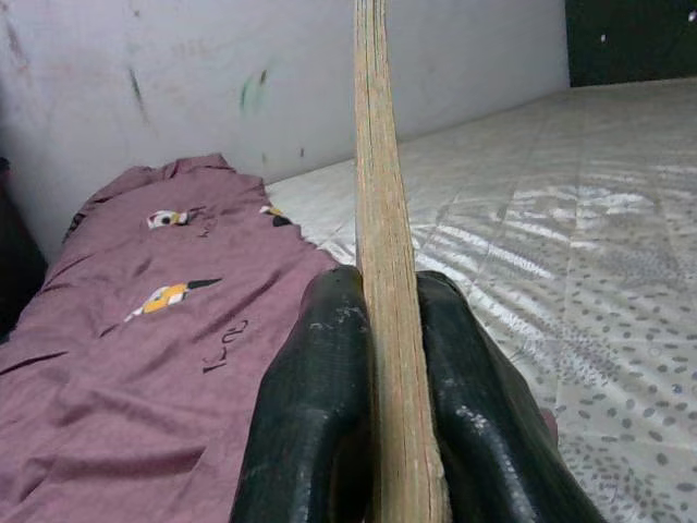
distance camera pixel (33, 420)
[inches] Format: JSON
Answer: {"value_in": 16.0}
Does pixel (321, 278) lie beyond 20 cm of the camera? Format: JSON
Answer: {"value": false}
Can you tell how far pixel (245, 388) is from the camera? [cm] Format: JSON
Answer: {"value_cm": 36.9}
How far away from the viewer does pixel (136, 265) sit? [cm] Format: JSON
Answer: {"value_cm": 78.3}
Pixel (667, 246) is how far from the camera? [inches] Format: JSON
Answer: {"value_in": 17.7}
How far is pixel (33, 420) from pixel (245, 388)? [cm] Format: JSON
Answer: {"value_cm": 21.2}
